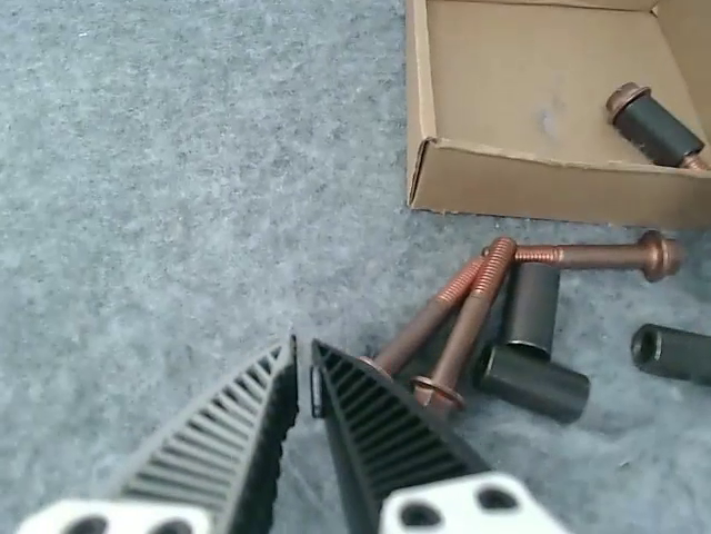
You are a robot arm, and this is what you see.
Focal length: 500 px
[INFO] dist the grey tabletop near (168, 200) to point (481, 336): 138 mm
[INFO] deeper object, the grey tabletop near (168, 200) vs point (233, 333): the grey tabletop near (168, 200)
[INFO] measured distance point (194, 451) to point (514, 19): 268 mm
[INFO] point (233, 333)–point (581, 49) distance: 221 mm
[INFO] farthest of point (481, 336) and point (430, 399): point (481, 336)
